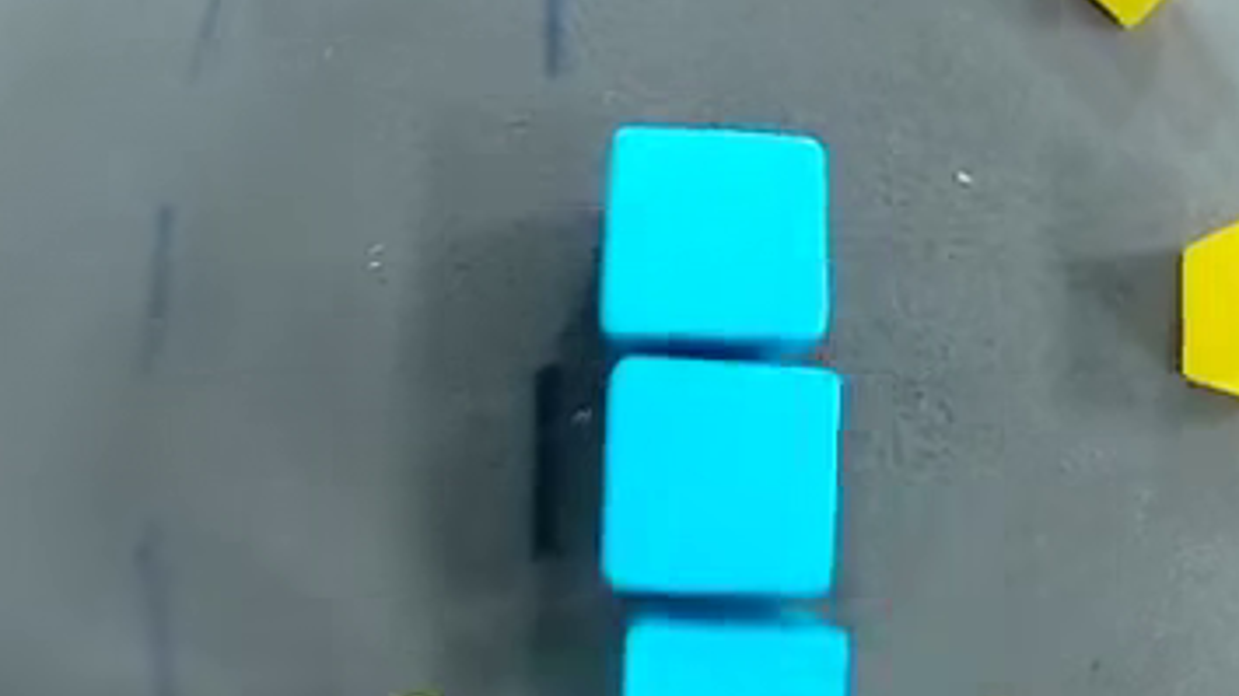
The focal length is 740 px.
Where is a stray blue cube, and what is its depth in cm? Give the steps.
Location: (719, 445)
Endpoints: (717, 597), (725, 363)
Apparent size = √((725 − 717)² + (597 − 363)²) = 234 px
Real size ≈ 3.1 cm
Depth = focal length × real size ÷ apparent size = 740 × 3.1 ÷ 234 = 9.8 cm
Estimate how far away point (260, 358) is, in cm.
12.0
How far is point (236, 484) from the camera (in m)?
0.118
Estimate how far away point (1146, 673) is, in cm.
12.9
